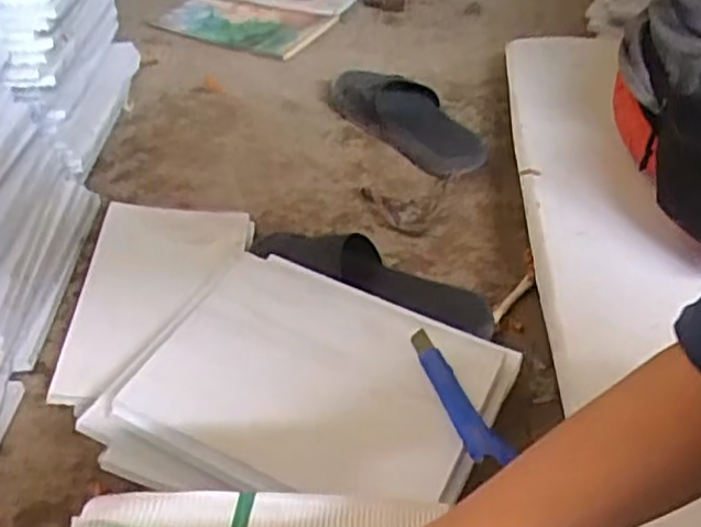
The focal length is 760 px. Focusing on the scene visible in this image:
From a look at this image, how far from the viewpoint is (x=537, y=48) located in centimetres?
111.2

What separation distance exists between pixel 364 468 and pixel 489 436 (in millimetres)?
106

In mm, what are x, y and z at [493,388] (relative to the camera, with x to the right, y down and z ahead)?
(125, 110, 659)

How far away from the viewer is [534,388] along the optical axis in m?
0.736

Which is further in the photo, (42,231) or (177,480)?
(42,231)

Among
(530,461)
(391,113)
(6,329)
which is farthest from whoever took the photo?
(391,113)

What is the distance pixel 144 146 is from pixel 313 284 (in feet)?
1.521

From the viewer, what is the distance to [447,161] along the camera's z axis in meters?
1.036

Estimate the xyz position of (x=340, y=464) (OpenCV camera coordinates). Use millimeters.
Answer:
(-7, 157, 598)

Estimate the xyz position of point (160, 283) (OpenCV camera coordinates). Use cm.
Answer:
(-20.1, 2.1, 83.3)

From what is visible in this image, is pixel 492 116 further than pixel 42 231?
Yes

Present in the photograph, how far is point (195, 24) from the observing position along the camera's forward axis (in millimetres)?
1412

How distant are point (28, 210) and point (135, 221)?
0.109 metres

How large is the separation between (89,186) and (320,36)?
1.853 ft

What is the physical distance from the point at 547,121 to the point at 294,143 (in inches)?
14.30

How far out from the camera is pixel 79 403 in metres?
0.713

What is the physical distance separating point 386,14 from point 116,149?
1.984 ft

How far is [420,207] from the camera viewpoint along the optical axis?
0.969m

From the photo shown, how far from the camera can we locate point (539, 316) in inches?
31.64

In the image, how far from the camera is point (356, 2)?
56.88 inches

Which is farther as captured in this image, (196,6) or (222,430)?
(196,6)

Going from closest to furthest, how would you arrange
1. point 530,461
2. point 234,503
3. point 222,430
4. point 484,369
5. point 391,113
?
point 530,461, point 234,503, point 222,430, point 484,369, point 391,113

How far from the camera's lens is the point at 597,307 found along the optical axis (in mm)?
733
